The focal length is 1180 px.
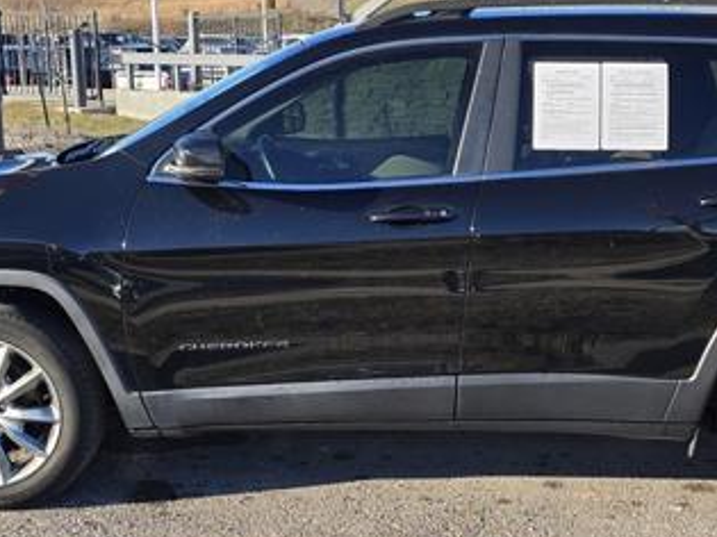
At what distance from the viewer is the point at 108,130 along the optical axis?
800 inches

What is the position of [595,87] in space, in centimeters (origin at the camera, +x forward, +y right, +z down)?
(430, 86, -66)

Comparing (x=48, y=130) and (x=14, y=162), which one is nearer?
(x=14, y=162)

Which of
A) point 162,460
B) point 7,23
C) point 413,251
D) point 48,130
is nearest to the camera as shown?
point 413,251

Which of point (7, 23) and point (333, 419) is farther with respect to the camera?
point (7, 23)

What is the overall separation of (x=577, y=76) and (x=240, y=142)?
1249 mm

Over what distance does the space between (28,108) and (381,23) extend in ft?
72.0

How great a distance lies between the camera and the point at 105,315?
429 cm

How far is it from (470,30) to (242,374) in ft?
4.96

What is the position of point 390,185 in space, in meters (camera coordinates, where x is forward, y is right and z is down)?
(4.25, 0.12, -0.30)

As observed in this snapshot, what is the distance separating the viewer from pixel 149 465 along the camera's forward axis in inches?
199

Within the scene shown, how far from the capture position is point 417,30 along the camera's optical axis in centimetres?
441

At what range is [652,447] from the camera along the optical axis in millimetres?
5264

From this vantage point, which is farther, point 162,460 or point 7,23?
point 7,23

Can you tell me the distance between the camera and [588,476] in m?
4.89

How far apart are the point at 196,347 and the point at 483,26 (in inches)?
62.0

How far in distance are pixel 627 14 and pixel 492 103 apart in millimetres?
620

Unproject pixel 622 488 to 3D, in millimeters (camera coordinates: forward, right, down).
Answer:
(4747, 1086, 902)

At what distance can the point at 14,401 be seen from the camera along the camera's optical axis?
14.5 feet

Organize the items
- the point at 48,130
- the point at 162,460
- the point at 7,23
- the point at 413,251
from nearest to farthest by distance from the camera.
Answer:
the point at 413,251 < the point at 162,460 < the point at 48,130 < the point at 7,23

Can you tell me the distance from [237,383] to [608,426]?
1.38 meters

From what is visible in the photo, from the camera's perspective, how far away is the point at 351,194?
13.9 ft

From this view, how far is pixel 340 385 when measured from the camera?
4.30 meters
